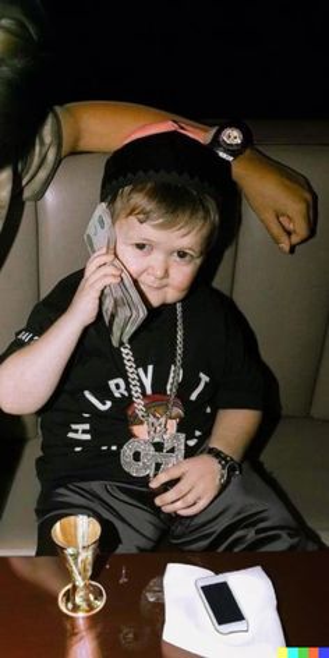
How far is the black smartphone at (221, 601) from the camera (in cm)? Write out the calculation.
Opposite edges: (207, 576), (235, 633)
True size across the line of sight ≈ 8.4 cm
Apparent size = √((235 - 207)² + (633 - 576)²) = 64 px
Focal length ≈ 760 px
Depth = focal length × true size / apparent size = 760 × 8.4 / 64 = 99.8 cm
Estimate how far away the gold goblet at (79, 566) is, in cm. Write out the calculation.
Opposite edges: (75, 515), (82, 617)
True size across the line of sight ≈ 13.6 cm
Apparent size = √((82 - 75)² + (617 - 515)²) = 102 px
Depth = focal length × true size / apparent size = 760 × 13.6 / 102 = 101.3 cm
